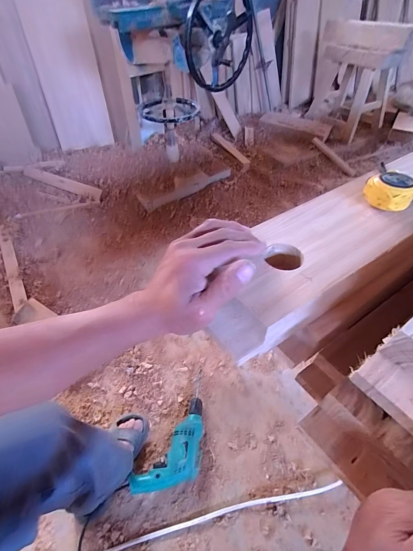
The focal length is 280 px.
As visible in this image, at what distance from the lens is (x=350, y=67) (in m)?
2.097

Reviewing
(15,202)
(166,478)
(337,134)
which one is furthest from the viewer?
(337,134)

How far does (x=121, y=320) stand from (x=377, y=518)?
0.260 metres

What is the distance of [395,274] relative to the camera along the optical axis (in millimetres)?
384

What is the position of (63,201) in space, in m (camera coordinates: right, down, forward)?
(-0.833, -0.420, 1.586)

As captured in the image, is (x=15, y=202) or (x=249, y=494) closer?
(x=249, y=494)

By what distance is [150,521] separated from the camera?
2.168 ft

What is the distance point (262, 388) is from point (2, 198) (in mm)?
1877

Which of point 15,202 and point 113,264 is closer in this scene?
point 113,264

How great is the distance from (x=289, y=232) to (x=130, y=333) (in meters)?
0.221

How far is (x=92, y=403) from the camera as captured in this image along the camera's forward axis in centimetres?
84.4

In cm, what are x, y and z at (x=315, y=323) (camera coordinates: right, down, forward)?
(12.7, 5.8, 33.1)

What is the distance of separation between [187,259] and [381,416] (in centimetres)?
22.2

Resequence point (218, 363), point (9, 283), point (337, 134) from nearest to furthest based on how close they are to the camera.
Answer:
1. point (218, 363)
2. point (9, 283)
3. point (337, 134)

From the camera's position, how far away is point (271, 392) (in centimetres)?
90.4

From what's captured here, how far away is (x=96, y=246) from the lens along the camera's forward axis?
139.8 cm

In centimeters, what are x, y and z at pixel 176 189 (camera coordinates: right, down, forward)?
(-17.8, -48.8, 162.4)

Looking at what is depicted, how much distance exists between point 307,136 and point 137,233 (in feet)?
4.714

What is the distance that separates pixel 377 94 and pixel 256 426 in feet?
7.876

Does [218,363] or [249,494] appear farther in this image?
[218,363]

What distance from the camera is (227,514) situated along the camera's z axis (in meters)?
0.679

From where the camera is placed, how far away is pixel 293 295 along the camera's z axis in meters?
0.276

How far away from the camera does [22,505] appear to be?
337 millimetres
